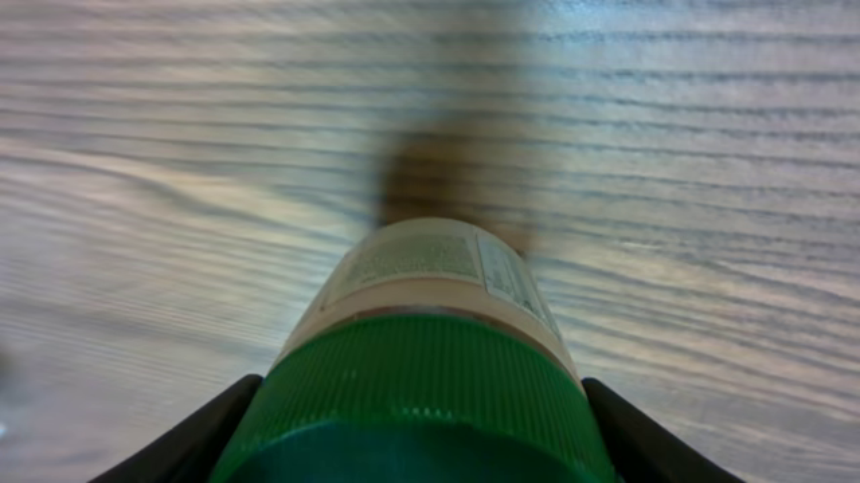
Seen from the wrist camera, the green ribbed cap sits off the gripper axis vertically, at 1.1 inches up.
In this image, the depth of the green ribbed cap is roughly 2.5 inches.
